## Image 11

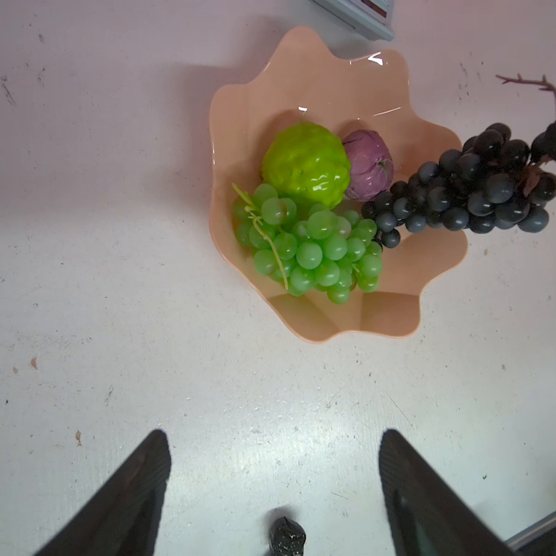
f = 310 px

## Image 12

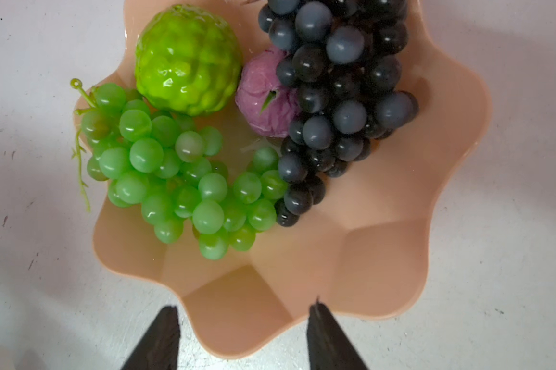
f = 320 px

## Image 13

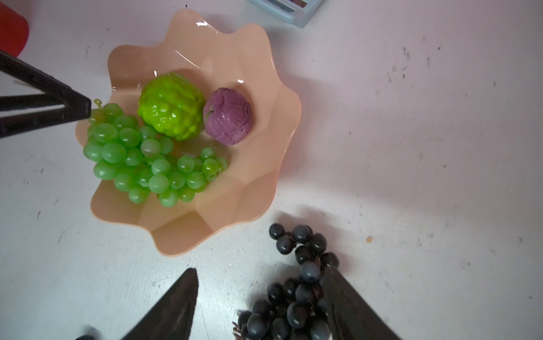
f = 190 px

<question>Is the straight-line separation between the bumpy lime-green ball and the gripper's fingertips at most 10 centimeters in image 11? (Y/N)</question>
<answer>N</answer>
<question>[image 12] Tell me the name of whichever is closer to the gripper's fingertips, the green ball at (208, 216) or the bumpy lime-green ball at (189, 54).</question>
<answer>The green ball</answer>
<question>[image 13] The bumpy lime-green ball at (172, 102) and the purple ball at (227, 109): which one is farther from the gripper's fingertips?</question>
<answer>The bumpy lime-green ball</answer>
